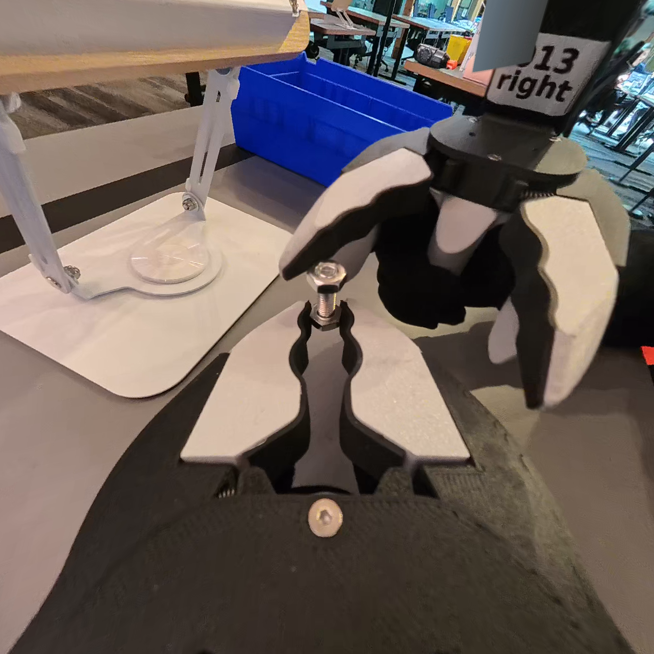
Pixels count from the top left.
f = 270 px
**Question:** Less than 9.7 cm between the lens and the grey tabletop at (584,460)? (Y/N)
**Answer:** N

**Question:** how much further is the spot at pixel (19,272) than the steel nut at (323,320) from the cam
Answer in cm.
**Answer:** I'd say 9.7 cm.

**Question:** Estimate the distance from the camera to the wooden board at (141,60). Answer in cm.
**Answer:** Maybe 11.9 cm.

